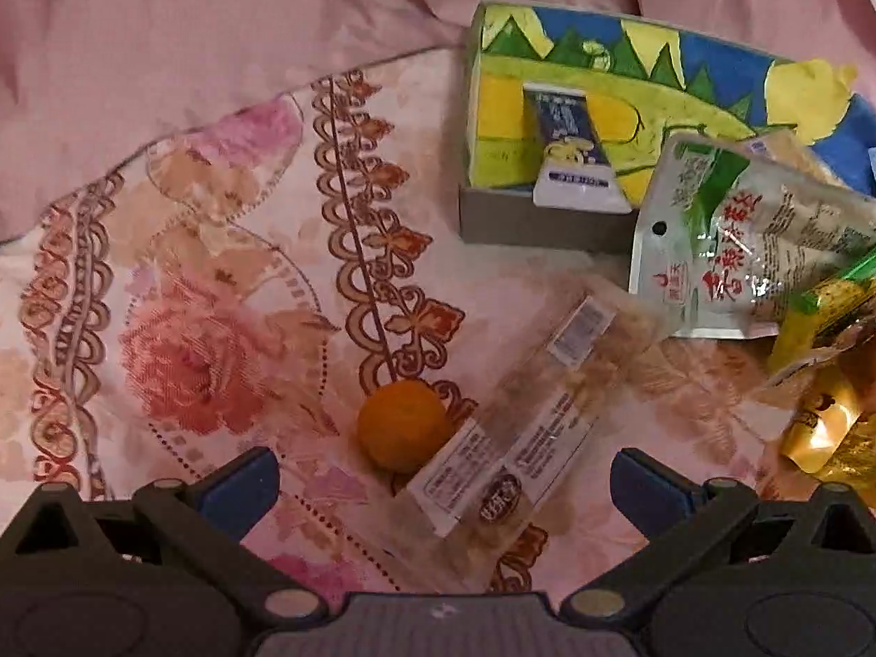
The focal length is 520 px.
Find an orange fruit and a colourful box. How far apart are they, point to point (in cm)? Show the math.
Orange fruit: pixel (404, 425), depth ≈ 18.6 cm
Colourful box: pixel (583, 78), depth ≈ 36.2 cm
Difference in the image plane ≈ 25.9 cm
Depth difference = 36.2 - 18.6 = 17.6 cm
Straight-line distance = sqrt(difference in the image plane^2 + depth difference^2) = sqrt(25.9^2 + 17.6^2) = 31.3 cm
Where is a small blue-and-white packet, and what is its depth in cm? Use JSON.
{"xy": [565, 141], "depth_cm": 26.3}
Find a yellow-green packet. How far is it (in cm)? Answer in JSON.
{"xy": [828, 310], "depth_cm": 18.7}
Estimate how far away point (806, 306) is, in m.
0.187
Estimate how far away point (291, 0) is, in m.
0.374
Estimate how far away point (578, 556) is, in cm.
17.8
